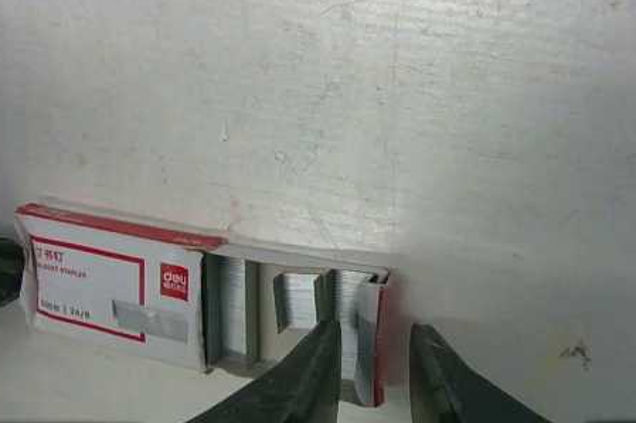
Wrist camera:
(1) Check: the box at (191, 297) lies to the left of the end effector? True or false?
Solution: true
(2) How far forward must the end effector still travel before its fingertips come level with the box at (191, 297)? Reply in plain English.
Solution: The approach-axis offset between the TCP and the box at (191, 297) is 1.2 centimetres.
